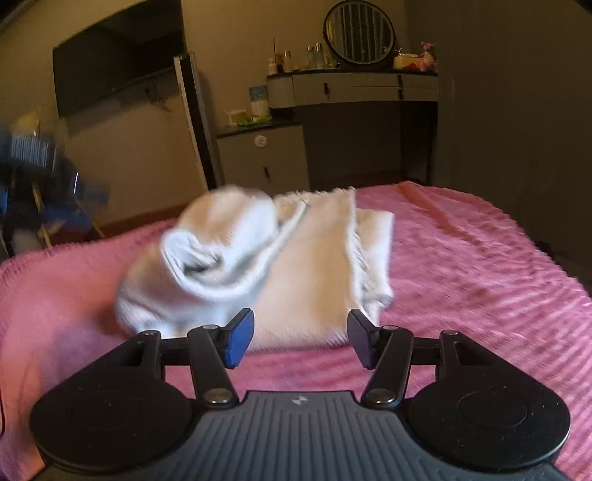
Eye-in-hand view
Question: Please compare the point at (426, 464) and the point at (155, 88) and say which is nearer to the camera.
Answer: The point at (426, 464)

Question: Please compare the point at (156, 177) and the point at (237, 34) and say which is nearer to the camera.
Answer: The point at (237, 34)

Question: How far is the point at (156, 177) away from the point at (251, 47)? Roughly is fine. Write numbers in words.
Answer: One hundred two centimetres

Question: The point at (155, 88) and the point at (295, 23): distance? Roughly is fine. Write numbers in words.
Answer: Ninety-one centimetres

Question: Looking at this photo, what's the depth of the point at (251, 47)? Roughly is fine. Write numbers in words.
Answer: One hundred twenty-two centimetres

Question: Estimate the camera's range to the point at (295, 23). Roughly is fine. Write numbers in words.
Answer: One hundred sixteen centimetres

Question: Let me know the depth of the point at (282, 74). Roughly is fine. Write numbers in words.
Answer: One hundred seven centimetres

